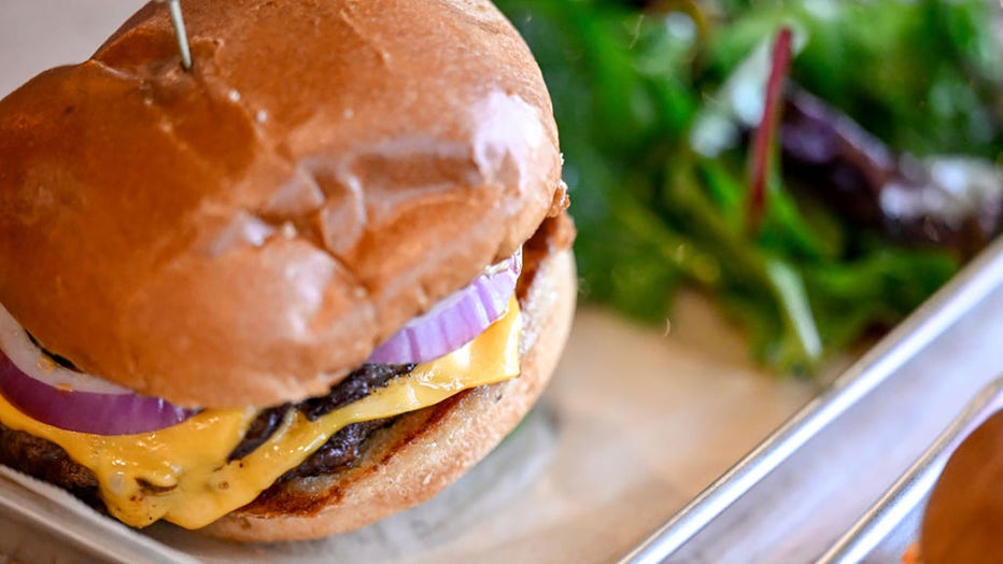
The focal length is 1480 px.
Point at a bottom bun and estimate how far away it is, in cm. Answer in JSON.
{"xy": [420, 435], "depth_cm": 28.2}
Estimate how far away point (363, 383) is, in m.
0.270
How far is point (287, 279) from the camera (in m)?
0.246
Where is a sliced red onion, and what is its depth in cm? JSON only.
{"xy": [453, 318], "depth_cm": 26.9}
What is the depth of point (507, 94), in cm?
26.5
